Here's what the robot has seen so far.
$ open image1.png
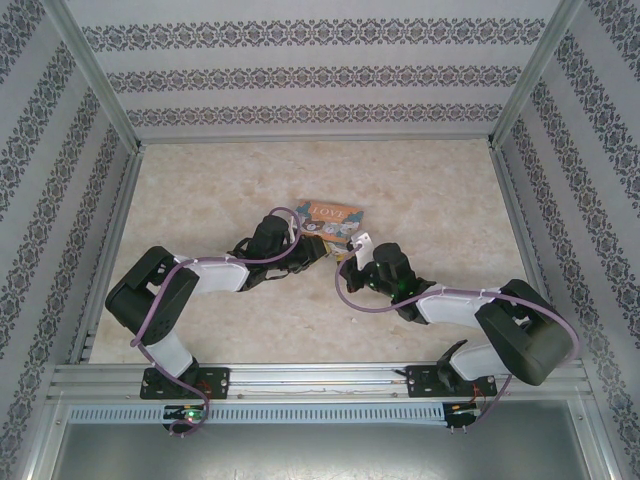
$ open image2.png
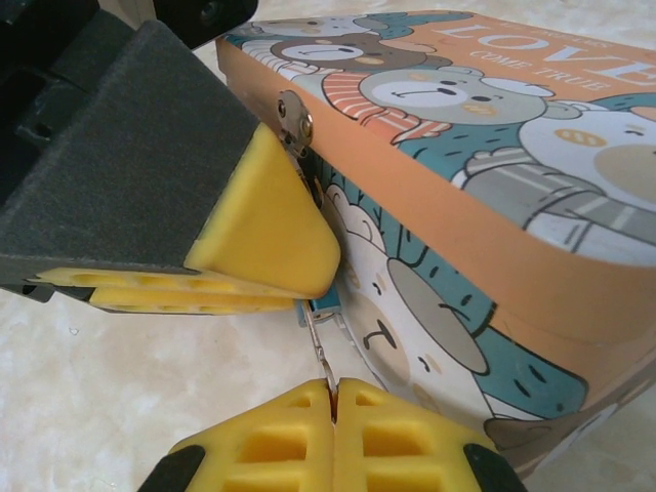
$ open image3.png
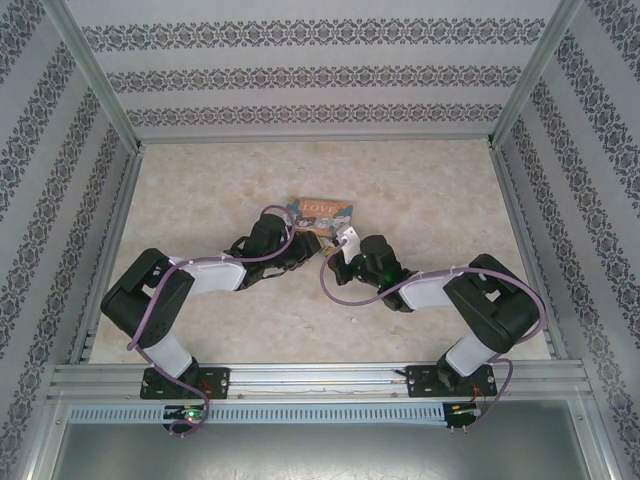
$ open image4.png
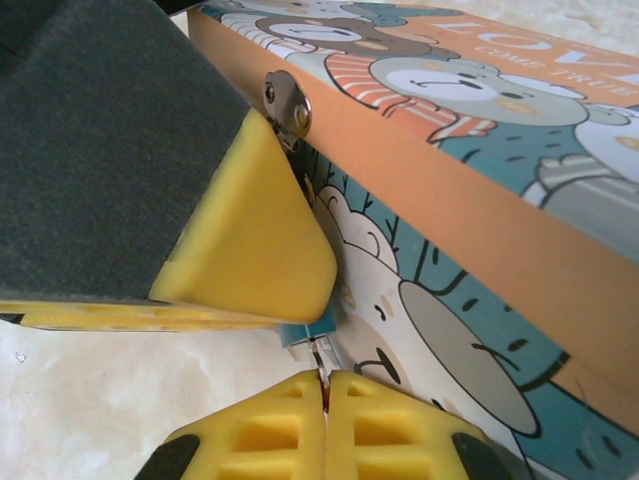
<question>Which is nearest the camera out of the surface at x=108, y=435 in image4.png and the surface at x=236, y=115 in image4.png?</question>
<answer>The surface at x=236, y=115 in image4.png</answer>
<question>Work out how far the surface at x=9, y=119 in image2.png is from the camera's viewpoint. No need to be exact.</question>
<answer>8 centimetres</answer>
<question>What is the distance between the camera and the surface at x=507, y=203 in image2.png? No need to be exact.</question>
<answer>5 centimetres</answer>
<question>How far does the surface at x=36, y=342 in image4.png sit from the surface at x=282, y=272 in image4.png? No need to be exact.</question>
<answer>18 centimetres</answer>
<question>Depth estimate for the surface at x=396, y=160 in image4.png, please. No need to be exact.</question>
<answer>6 centimetres</answer>
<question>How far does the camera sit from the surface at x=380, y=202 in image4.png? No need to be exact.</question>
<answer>7 centimetres</answer>
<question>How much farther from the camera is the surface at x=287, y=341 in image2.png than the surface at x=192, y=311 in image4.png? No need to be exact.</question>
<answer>13 centimetres</answer>
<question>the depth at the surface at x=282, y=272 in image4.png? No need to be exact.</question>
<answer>7 centimetres</answer>
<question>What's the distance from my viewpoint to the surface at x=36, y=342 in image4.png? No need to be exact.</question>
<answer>19 centimetres</answer>
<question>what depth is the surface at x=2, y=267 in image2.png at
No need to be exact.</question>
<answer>7 centimetres</answer>
